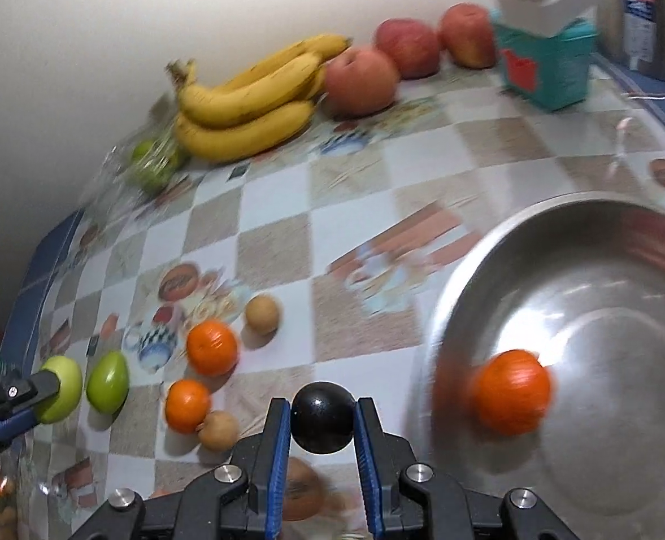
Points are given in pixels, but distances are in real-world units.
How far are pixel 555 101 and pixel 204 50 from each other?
1.337ft

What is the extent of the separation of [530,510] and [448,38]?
0.399 metres

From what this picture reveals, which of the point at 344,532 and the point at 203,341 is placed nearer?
the point at 344,532

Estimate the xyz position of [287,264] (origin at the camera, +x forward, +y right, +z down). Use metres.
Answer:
(0.253, -0.033, -0.005)

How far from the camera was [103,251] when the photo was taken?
37.8cm

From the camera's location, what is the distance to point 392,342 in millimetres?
193

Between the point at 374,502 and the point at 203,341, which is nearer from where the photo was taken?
the point at 374,502

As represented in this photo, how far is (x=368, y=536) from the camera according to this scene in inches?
5.44

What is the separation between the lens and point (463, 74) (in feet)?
1.034

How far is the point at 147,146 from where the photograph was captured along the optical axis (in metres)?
0.439

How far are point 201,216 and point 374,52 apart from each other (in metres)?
0.232

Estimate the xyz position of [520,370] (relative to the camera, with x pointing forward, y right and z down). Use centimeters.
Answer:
(12.8, 8.1, 4.0)

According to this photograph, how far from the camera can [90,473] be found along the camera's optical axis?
21.7 centimetres

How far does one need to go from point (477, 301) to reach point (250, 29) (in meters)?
0.411

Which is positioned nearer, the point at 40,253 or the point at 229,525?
the point at 229,525

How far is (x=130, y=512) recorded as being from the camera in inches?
2.14

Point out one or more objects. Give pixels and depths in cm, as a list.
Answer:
- black fruit (322, 417): 11.1 cm

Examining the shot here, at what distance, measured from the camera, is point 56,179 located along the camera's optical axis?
0.494 m
